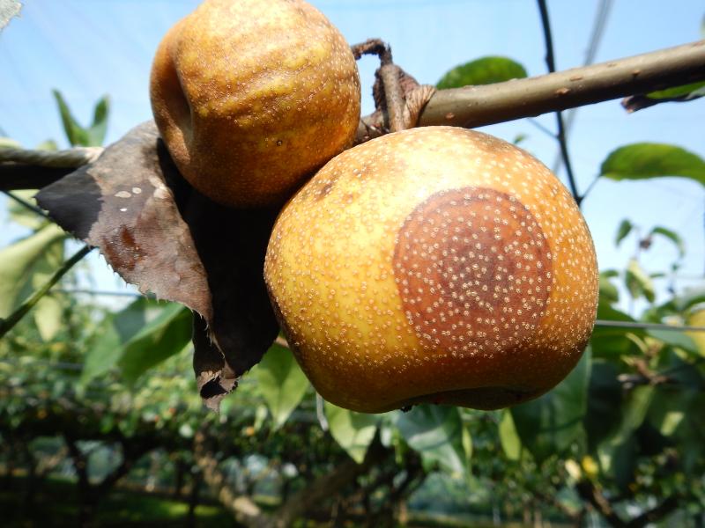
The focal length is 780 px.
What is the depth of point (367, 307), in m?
0.203
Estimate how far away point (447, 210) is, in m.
0.202
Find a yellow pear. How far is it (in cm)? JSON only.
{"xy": [434, 275], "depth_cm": 19.9}
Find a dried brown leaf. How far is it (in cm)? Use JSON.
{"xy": [174, 251], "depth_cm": 23.0}
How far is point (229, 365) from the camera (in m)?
0.228
